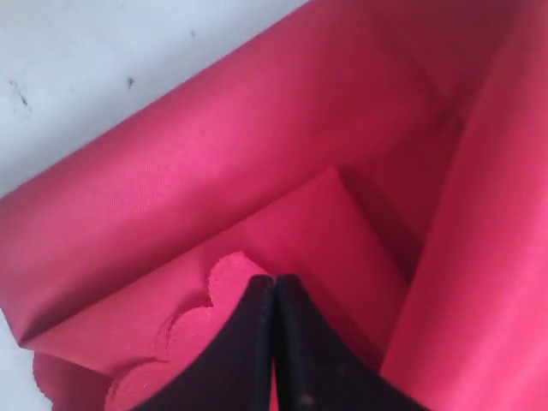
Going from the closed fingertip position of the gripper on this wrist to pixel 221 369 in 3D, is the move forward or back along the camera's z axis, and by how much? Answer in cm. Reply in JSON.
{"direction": "back", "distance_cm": 4.8}

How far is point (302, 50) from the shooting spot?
0.233 m

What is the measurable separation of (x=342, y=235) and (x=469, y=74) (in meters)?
0.104

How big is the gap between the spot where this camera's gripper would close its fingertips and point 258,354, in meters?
0.043

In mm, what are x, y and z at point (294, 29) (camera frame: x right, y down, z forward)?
(12, -88, 235)

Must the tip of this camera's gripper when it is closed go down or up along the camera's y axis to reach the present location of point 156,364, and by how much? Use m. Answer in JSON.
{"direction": "down", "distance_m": 0.065}

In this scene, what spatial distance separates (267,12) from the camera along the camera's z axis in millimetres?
242

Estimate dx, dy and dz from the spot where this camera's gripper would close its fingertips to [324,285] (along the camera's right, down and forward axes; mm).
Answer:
(28, 19, 100)

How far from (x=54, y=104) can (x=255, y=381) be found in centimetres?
25.2

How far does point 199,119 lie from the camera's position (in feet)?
0.792

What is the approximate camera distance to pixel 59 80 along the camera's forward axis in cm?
26.5

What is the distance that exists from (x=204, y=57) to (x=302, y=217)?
11.0 centimetres

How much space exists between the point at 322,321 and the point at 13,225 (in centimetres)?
23.9

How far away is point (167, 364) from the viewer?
234mm

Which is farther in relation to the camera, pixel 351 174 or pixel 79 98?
pixel 79 98

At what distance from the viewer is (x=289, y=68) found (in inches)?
9.21

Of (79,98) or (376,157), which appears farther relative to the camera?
(79,98)

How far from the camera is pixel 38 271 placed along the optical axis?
0.253 metres

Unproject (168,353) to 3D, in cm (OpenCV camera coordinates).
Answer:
(-5.8, 9.1, 23.4)

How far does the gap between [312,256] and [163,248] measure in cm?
8.4

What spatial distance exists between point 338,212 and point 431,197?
47 mm

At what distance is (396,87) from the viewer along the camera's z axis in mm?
222

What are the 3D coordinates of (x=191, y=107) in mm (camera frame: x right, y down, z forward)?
(-47, -47, 243)

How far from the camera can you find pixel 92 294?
24.6 cm
